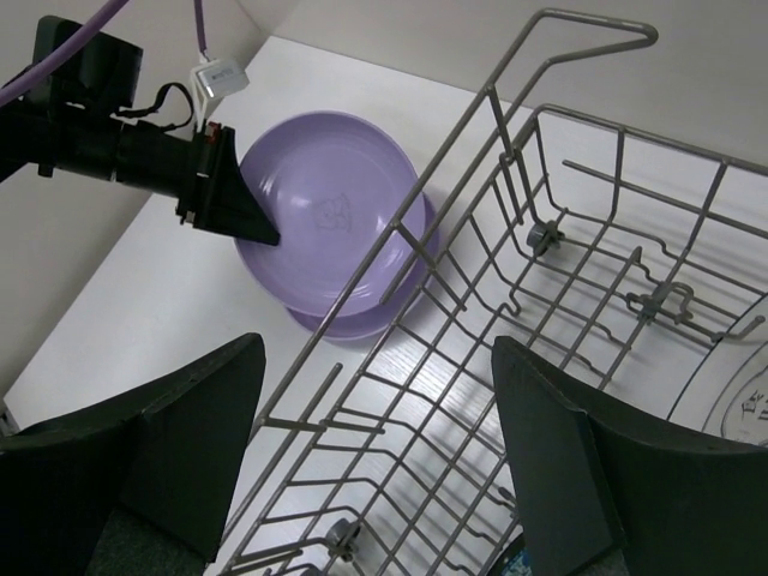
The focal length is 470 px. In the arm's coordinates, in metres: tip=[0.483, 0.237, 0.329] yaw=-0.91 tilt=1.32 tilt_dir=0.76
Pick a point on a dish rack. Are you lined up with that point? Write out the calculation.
Dish rack: pixel (609, 251)
Spot straight below the gripper: (517, 442)
Offset right in the image ~ 0.101 m
Offset up in the image ~ 0.162 m
Image right, in the arm's axes = (cos(yaw), sin(yaw)) = (cos(-0.91), sin(-0.91)) = (0.614, -0.790)
Image up, in the arm's axes = (-sin(yaw), cos(yaw)) = (0.790, 0.614)
Move = offset right * image right + offset up * image up = 0.101 * (0.614, -0.790) + 0.162 * (0.790, 0.614) = (0.190, 0.020) m
Goal = tip + move = (0.483, 0.237) + (0.190, 0.020) = (0.673, 0.257) m
Distance to move = sqrt(0.190**2 + 0.020**2) = 0.191 m
Lined up (within 0.02 m)? 0.191 >= 0.02, so no
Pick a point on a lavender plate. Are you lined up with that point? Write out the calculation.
Lavender plate: pixel (327, 174)
Spot straight below the gripper: (517, 442)
Offset right in the image ~ -0.150 m
Offset up in the image ~ 0.256 m
Image right, in the arm's axes = (cos(yaw), sin(yaw)) = (cos(-0.91), sin(-0.91)) = (0.614, -0.790)
Image up, in the arm's axes = (-sin(yaw), cos(yaw)) = (0.790, 0.614)
Move = offset right * image right + offset up * image up = -0.150 * (0.614, -0.790) + 0.256 * (0.790, 0.614) = (0.110, 0.276) m
Goal = tip + move = (0.483, 0.237) + (0.110, 0.276) = (0.593, 0.513) m
Distance to move = sqrt(0.110**2 + 0.276**2) = 0.297 m
Lined up (within 0.02 m)? 0.297 >= 0.02, so no
